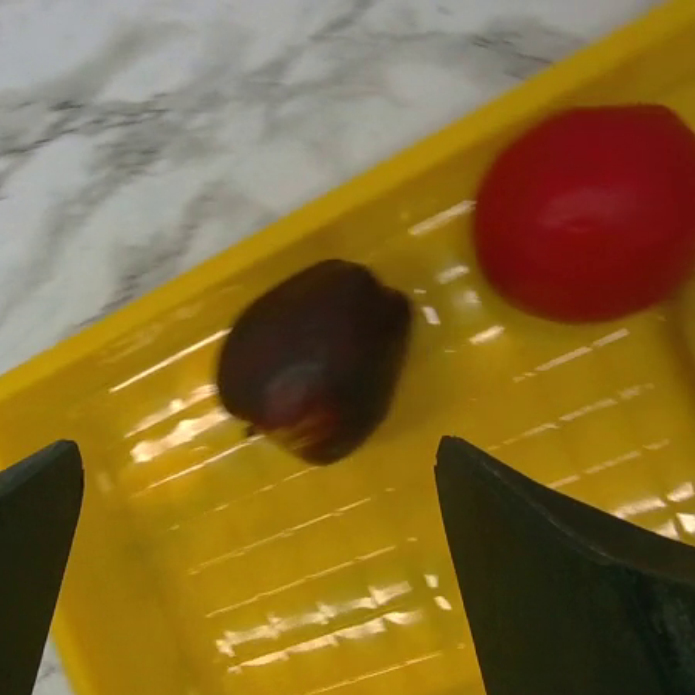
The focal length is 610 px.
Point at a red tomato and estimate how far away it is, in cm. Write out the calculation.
Pixel: (595, 215)
Edges: (595, 108), (595, 320)
Span in the image = 320 - 108 = 212 px
True span: about 7.0 cm
Distance = focal length * true span / span in the image = 610 * 7.0 / 212 = 20.1 cm
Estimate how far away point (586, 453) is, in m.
0.26
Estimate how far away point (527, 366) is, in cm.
26.9
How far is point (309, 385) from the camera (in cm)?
22.2
